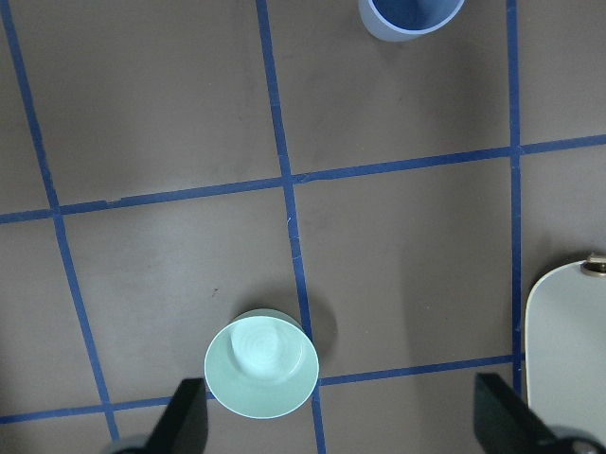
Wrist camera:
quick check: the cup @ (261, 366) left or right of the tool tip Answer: Left.
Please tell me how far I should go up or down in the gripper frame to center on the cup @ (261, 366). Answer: 14.0 centimetres down.
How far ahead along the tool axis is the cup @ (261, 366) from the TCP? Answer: 33.1 centimetres.
